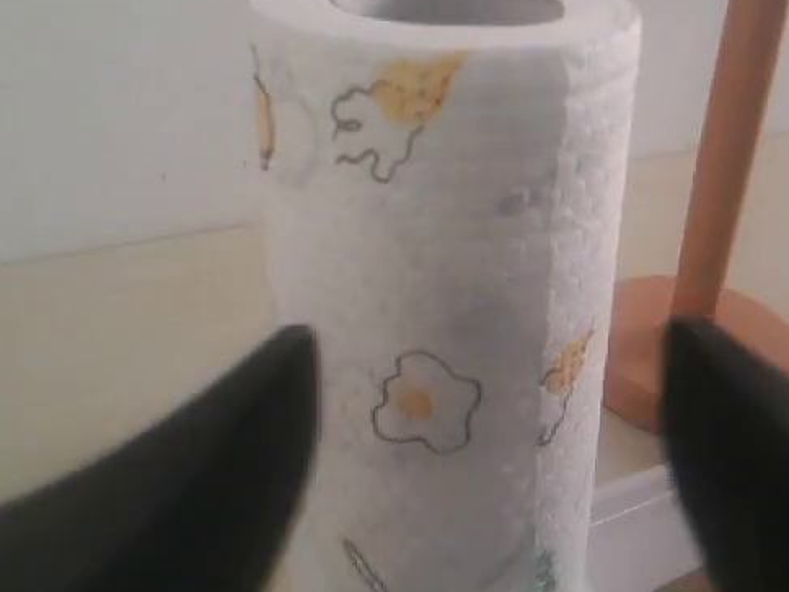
Operator: Would you say the roll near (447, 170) is less than 9 centimetres from the gripper's fingertips? Return JSON.
Robot: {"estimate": true}
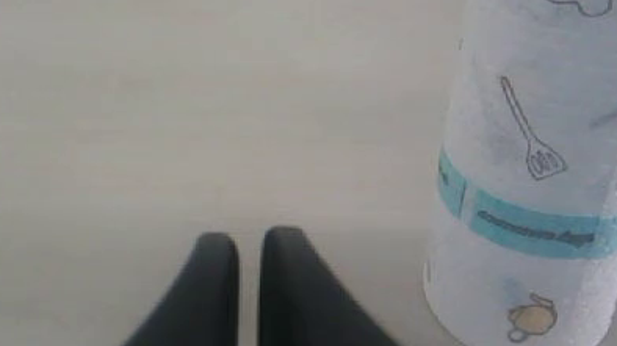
Operator: Would you say the roll is less than 30 centimetres from the gripper's fingertips? Return JSON.
Robot: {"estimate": true}
